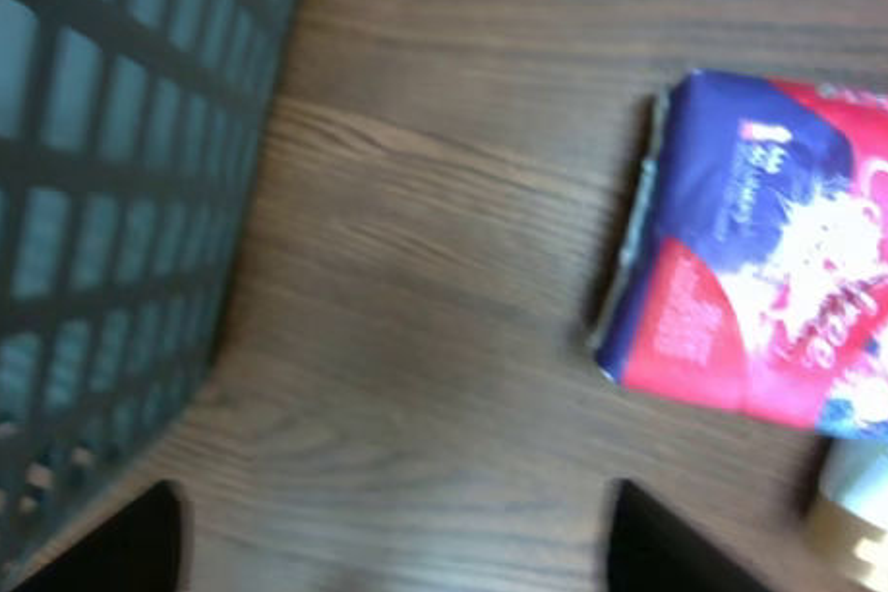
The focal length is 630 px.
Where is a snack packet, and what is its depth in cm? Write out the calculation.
Location: (813, 231)
Edge pixels: (764, 419), (840, 87)
Size in the image = sqrt((840 - 764)**2 + (419 - 87)**2) = 341 px
True size ~ 13.1 cm
Depth = focal length * true size / size in the image = 630 * 13.1 / 341 = 24.2 cm
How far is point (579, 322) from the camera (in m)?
0.311
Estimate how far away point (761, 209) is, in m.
0.238
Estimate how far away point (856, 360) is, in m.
0.236
